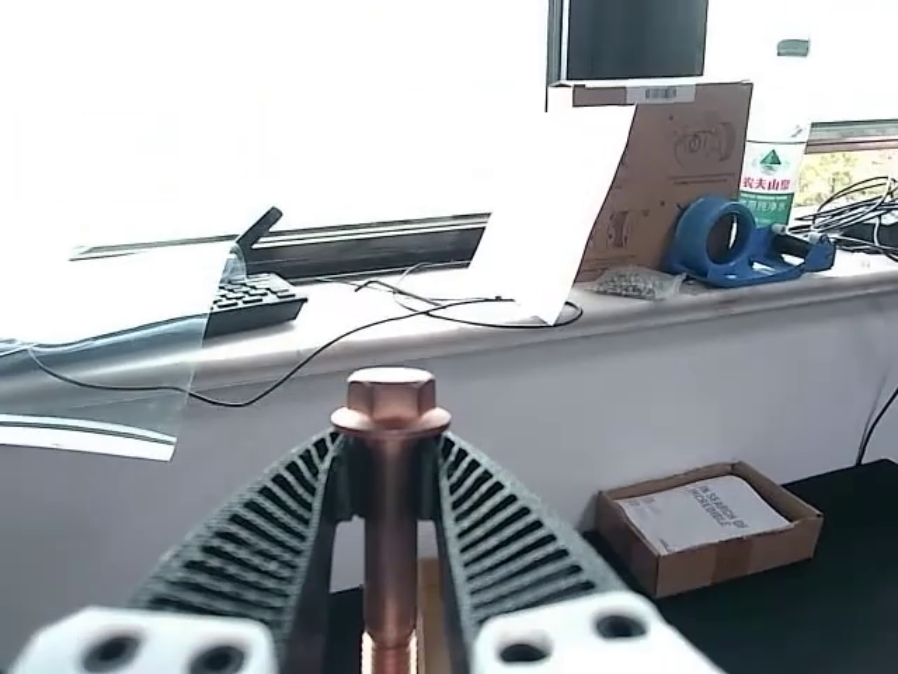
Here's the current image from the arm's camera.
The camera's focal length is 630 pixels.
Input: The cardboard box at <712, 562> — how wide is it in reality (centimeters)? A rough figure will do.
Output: 12 cm
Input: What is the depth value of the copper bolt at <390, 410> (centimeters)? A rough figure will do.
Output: 12 cm
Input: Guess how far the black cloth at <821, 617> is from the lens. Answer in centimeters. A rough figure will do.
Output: 67 cm
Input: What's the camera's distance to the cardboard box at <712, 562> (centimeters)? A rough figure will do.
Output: 70 cm
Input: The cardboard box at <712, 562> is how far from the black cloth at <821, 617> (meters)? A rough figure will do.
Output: 0.12 m
